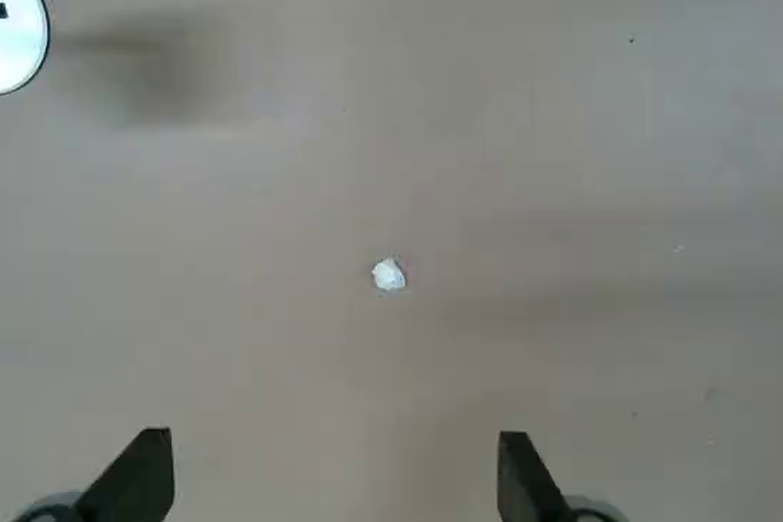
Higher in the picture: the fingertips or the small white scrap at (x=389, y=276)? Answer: In the picture, the small white scrap at (x=389, y=276) appears higher than the fingertips.
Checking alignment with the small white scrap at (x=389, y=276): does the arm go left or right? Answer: Right.
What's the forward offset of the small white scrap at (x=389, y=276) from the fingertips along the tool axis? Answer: Estimated 44 centimeters.
